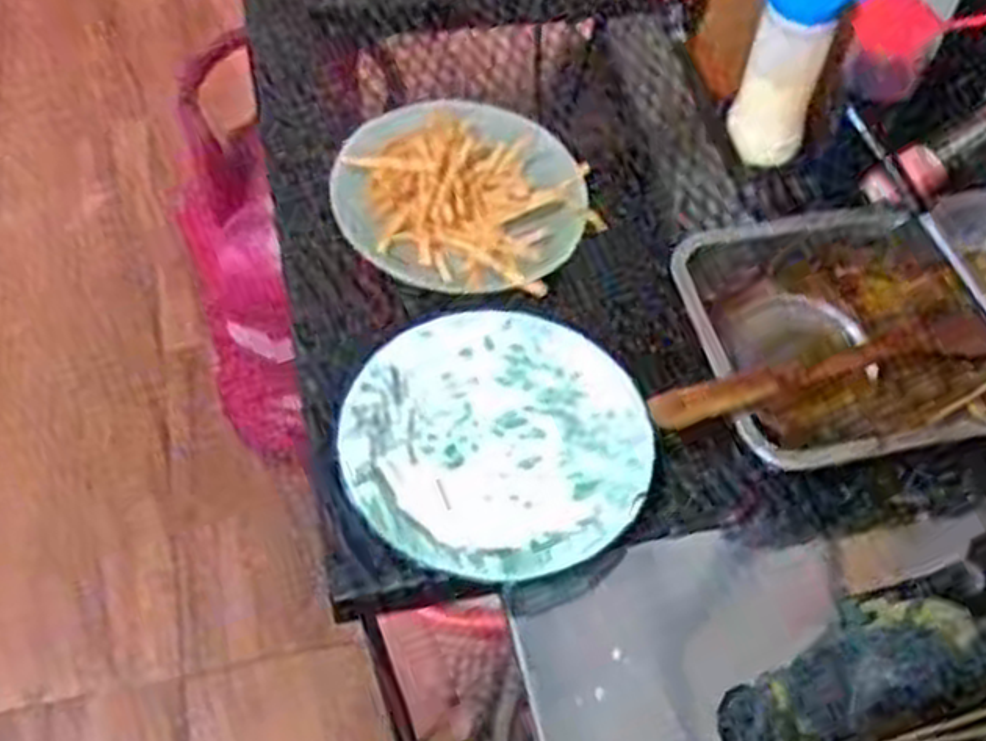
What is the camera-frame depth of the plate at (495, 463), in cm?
86.1
